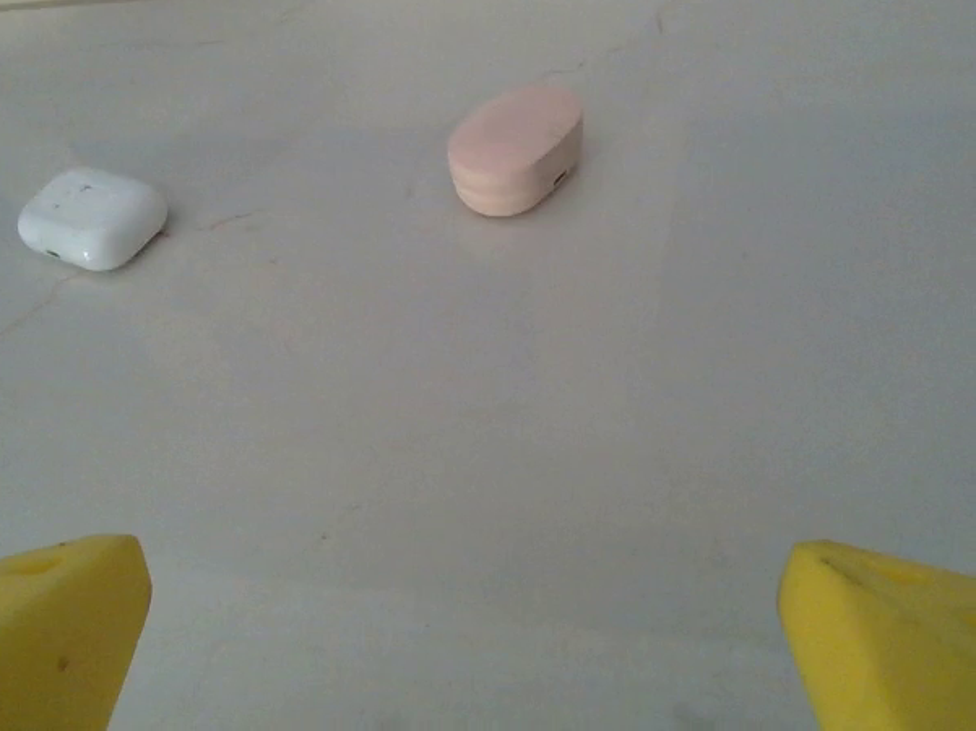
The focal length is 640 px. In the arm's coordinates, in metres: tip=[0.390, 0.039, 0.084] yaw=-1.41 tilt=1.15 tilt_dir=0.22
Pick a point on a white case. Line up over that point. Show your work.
White case: pixel (93, 218)
Spot straight below the gripper: (503, 675)
Gap right in the picture ≈ -0.153 m
Gap up in the picture ≈ 0.163 m
Picture right, in the arm's axes = (cos(yaw), sin(yaw)) = (cos(-1.41), sin(-1.41)) = (0.160, -0.987)
Picture up, in the arm's axes = (-sin(yaw), cos(yaw)) = (0.987, 0.160)
Move = gap right × picture right + gap up × picture up = -0.153 × (0.160, -0.987) + 0.163 × (0.987, 0.160) = (0.136, 0.177) m
New position = tip + move = (0.390, 0.039) + (0.136, 0.177) = (0.526, 0.216) m
Length of the move = √(0.136² + 0.177²) = 0.223 m
Lined up before moving (within 0.02 m)? 0.223 ≥ 0.02, so no
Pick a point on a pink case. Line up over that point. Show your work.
Pink case: pixel (517, 148)
Spot straight below the gripper: (503, 675)
Gap right in the picture ≈ 0.015 m
Gap up in the picture ≈ 0.164 m
Picture right, in the arm's axes = (cos(yaw), sin(yaw)) = (cos(-1.41), sin(-1.41)) = (0.160, -0.987)
Picture up, in the arm's axes = (-sin(yaw), cos(yaw)) = (0.987, 0.160)
Move = gap right × picture right + gap up × picture up = 0.015 × (0.160, -0.987) + 0.164 × (0.987, 0.160) = (0.164, 0.011) m
New position = tip + move = (0.390, 0.039) + (0.164, 0.011) = (0.554, 0.050) m
Length of the move = √(0.164² + 0.011²) = 0.164 m
Lined up before moving (within 0.02 m)? 0.164 ≥ 0.02, so no
